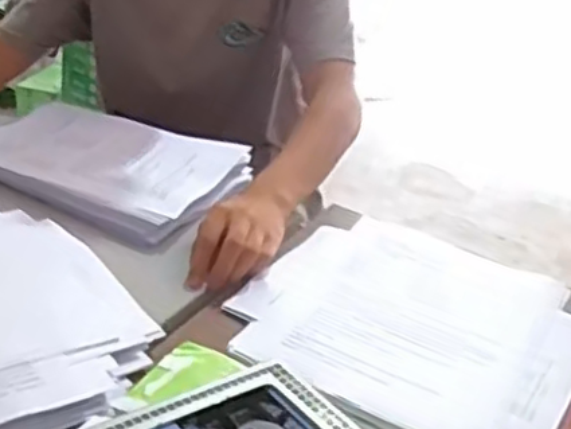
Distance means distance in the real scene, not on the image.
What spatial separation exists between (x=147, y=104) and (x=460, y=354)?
669 millimetres

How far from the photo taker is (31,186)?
933 mm

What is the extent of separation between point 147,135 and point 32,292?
0.385m

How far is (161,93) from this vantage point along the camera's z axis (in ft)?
4.158

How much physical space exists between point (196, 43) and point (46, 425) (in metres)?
0.768

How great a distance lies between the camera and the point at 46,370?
2.114ft

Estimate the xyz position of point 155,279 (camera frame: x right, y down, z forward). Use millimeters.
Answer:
(-139, 67, 871)

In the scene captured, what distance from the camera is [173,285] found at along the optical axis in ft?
2.853

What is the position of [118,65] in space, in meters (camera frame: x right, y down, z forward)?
(-0.259, -0.231, 1.263)

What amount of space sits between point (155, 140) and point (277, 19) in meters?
0.283

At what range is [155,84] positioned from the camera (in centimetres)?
127.1

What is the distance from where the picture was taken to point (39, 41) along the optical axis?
1.196 meters

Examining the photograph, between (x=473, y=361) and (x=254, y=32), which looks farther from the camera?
(x=254, y=32)

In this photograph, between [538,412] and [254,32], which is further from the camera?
[254,32]

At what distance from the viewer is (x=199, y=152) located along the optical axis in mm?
1053

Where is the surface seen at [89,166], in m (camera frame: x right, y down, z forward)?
(-0.233, -0.057, 0.965)

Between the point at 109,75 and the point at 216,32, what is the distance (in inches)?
7.18

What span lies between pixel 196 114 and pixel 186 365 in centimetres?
70.7

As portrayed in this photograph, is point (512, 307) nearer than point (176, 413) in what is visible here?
No

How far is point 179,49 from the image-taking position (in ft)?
4.110

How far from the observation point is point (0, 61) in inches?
45.87

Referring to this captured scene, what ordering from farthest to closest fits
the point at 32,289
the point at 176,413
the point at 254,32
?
1. the point at 254,32
2. the point at 32,289
3. the point at 176,413

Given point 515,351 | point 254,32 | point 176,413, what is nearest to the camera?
point 176,413
